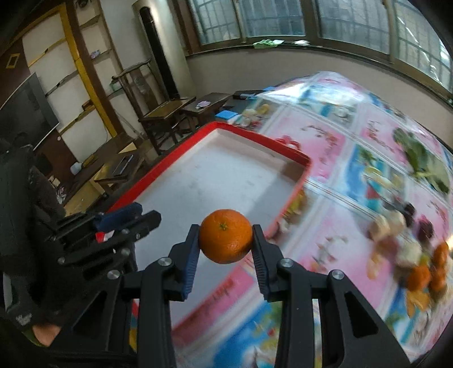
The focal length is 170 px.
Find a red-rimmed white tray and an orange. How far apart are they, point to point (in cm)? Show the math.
Red-rimmed white tray: at (225, 166), depth: about 28.0 cm
Orange: at (225, 237), depth: about 10.1 cm
Difference across the image: about 6.2 cm
Depth difference = 28.0 - 10.1 = 17.9 cm
Distance = sqrt(difference across the image^2 + depth difference^2) = sqrt(6.2^2 + 17.9^2) = 18.9 cm
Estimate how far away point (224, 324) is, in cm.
13.9
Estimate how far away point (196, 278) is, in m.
0.177
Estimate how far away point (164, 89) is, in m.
1.527
